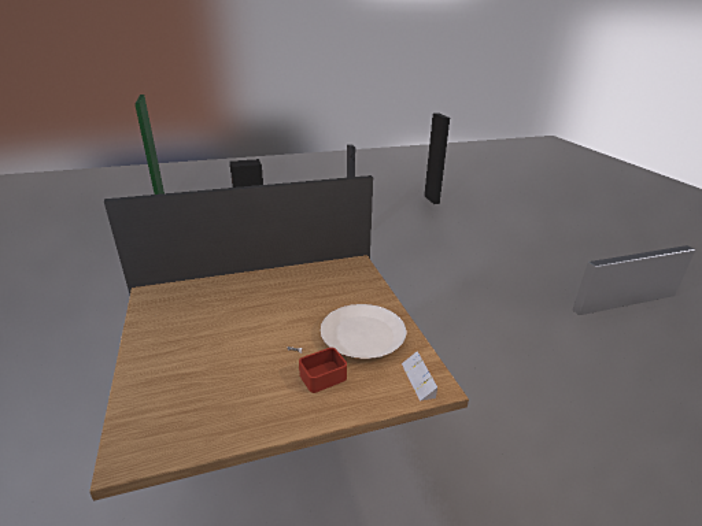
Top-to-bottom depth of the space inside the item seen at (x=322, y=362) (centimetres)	4.0
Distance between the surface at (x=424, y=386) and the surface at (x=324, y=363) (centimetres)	24.5
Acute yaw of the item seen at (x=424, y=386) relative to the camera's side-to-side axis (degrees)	76
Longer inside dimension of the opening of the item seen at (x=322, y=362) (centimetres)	8.7
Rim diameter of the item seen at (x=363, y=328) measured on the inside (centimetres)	22.1
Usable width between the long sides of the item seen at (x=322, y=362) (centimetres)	6.8
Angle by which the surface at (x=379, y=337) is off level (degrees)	0
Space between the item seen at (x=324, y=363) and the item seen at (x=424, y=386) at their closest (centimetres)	14.1
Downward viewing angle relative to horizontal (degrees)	30
